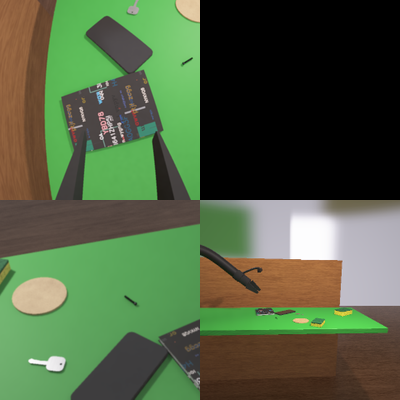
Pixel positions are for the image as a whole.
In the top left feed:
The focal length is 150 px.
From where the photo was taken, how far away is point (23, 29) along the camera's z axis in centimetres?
67.2

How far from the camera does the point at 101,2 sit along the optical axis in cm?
34.1

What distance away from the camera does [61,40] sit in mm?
351

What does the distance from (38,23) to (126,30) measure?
743mm

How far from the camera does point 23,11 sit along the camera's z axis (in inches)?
25.54

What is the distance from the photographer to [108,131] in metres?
0.283

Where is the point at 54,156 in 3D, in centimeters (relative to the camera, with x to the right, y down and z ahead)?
(-10.4, 12.8, 31.3)

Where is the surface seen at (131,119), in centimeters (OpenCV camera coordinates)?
(5.9, 3.8, 27.6)

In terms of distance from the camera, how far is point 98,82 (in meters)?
0.311

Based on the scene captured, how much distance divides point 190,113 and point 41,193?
0.859 m

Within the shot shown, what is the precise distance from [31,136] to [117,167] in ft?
1.977

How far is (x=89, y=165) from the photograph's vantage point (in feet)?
0.958

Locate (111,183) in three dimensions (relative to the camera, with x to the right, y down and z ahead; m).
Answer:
(0.021, 0.174, 0.276)

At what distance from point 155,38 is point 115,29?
91mm

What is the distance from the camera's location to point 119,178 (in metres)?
0.274

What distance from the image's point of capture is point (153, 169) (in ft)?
0.852
